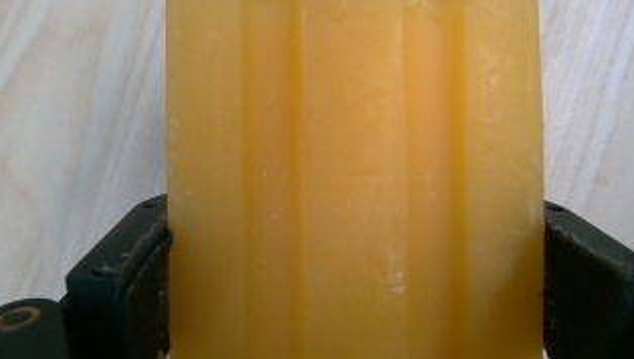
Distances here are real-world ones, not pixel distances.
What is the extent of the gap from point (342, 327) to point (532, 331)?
34 mm

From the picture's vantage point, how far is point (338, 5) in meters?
0.08

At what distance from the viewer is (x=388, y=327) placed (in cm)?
7.6

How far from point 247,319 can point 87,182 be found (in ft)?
0.29

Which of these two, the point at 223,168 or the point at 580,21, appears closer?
the point at 223,168

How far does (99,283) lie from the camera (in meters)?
0.06

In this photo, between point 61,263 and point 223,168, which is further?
point 61,263

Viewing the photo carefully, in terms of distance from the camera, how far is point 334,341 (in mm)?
76

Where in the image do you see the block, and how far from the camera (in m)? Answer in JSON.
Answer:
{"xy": [354, 212], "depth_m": 0.076}

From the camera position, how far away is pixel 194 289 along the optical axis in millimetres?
78

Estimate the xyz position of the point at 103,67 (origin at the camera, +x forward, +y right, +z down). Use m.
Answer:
(0.139, -0.068, -0.036)

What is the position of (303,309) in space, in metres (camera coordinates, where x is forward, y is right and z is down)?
(0.076, -0.002, 0.023)

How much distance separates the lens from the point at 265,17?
80 millimetres

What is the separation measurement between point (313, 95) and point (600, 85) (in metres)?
0.10

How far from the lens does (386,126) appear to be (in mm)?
77

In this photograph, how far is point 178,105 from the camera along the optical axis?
0.08 m

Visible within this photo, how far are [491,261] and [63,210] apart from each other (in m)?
0.13
